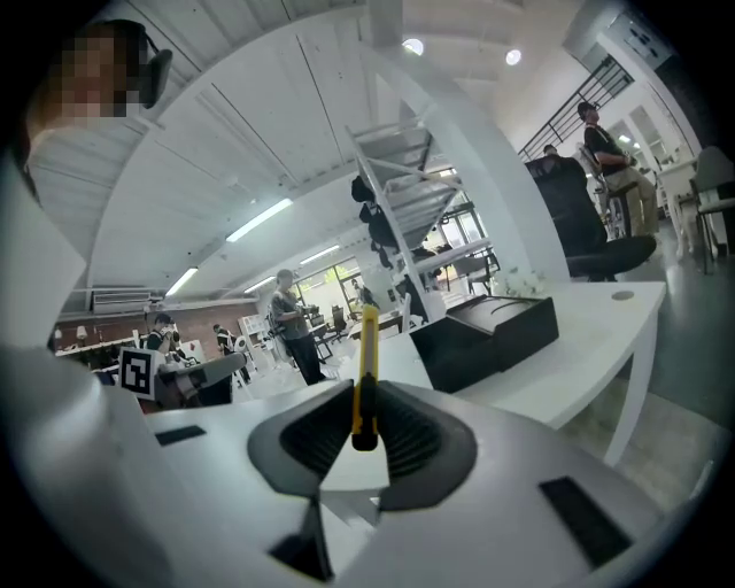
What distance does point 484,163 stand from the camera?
562 mm

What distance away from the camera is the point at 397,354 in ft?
1.710

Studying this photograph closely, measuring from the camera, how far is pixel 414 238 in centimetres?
204.4

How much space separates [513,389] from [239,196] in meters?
3.056

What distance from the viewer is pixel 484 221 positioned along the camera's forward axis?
751 mm

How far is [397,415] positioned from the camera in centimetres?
8.0

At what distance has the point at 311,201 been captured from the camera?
2775 mm

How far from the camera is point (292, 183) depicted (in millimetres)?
2162

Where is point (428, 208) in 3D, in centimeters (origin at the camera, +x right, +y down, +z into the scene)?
(47.1, -70.5, 127.8)

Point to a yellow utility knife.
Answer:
(364, 372)

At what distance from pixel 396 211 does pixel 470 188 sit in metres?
0.523

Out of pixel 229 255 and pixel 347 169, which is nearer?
pixel 347 169

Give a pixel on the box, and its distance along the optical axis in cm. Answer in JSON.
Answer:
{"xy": [488, 331], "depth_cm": 26.3}

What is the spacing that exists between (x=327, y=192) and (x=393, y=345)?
300.7 cm

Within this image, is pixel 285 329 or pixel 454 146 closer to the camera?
pixel 454 146

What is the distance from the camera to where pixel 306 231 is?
364.0cm

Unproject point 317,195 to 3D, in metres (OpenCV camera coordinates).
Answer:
(-0.922, -1.727, 2.687)

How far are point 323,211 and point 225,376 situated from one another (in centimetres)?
363.5

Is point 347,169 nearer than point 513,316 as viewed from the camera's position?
No
